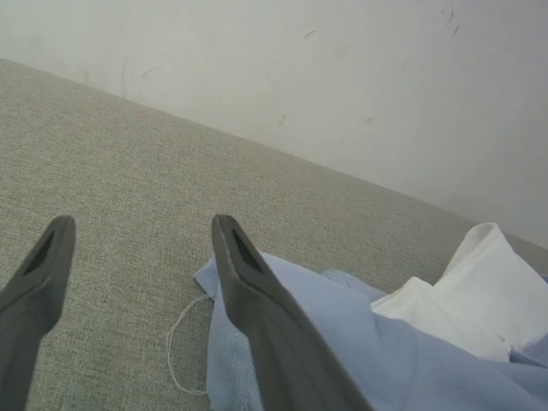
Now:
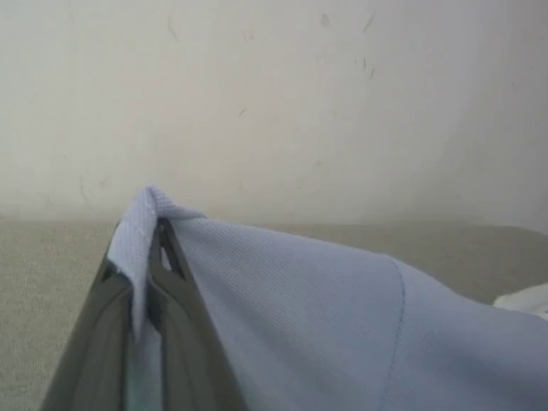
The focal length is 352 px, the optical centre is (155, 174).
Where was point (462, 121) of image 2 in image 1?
[531, 116]
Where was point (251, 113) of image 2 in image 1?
[318, 39]
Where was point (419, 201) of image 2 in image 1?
[458, 195]
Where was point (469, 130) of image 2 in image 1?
[535, 130]
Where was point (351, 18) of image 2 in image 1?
out of view
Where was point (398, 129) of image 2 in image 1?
[462, 105]
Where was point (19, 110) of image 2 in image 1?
out of view
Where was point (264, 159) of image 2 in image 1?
[315, 96]
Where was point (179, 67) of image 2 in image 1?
out of view
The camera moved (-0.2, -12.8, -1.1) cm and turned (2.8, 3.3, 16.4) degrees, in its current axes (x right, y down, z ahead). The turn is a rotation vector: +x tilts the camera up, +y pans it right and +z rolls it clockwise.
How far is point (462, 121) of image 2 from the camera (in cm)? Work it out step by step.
Same point in image 1: (531, 116)
Lens distortion: too large to triangulate
Estimated depth ≈ 54.4 cm
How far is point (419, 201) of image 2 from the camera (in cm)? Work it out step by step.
Same point in image 1: (458, 195)
Lens distortion: too large to triangulate
Estimated depth ≈ 63.2 cm
